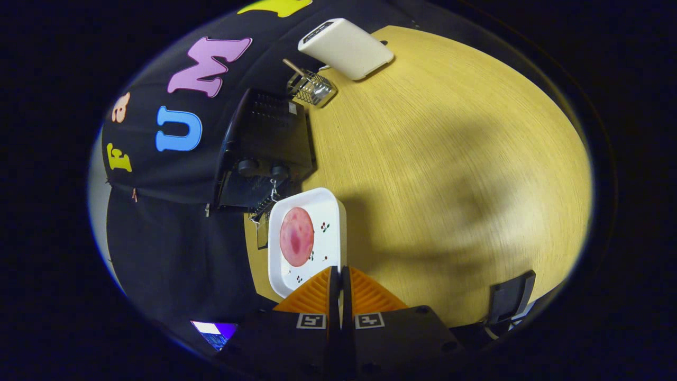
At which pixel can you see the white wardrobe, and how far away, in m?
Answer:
No white wardrobe in view.
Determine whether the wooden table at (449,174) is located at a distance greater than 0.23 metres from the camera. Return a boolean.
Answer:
False
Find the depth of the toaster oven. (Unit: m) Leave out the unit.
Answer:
0.277
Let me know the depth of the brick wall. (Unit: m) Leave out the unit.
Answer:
Not in view.
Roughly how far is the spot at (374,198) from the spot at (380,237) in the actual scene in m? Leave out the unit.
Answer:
0.067
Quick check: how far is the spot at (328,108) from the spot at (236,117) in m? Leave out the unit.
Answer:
0.213
